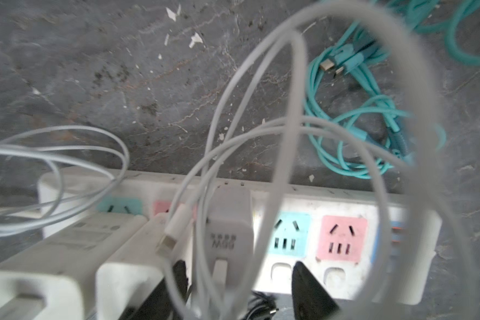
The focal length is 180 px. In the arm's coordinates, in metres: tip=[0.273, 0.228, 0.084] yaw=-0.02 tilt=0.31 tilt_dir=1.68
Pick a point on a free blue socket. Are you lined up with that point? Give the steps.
Free blue socket: at (287, 236)
Where the gripper would land: (238, 269)
Gap right in the image: about 0.035 m
Gap up in the image: about -0.007 m, ignoring height (the point only appears above the landing spot because of the viewpoint)
Image right, in the arm's axes = (cos(yaw), sin(yaw)) = (cos(-0.02), sin(-0.02)) = (1.000, -0.020)
Image up, in the arm's axes = (-sin(yaw), cos(yaw)) = (0.020, 1.000)
Move = gap right * image right + gap up * image up = 0.035 * (1.000, -0.020) + (-0.007) * (0.020, 1.000) = (0.035, -0.008) m
New position = tip + move = (0.273, 0.228) + (0.035, -0.008) = (0.308, 0.220) m
Distance to move = sqrt(0.035^2 + (-0.008)^2) = 0.036 m
Lined up (within 0.02 m)? 0.036 >= 0.02, so no
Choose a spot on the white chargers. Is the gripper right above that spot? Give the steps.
White chargers: at (60, 256)
Where the gripper would land: (238, 269)
Gap right in the image: about -0.089 m
Gap up in the image: about 0.008 m
Image right, in the arm's axes = (cos(yaw), sin(yaw)) = (cos(-0.02), sin(-0.02)) = (1.000, -0.020)
Image up, in the arm's axes = (-sin(yaw), cos(yaw)) = (0.020, 1.000)
Move = gap right * image right + gap up * image up = -0.089 * (1.000, -0.020) + 0.008 * (0.020, 1.000) = (-0.089, 0.010) m
New position = tip + move = (0.273, 0.228) + (-0.089, 0.010) = (0.184, 0.238) m
Distance to move = sqrt((-0.089)^2 + 0.010^2) = 0.090 m
Lined up (within 0.02 m)? 0.090 >= 0.02, so no
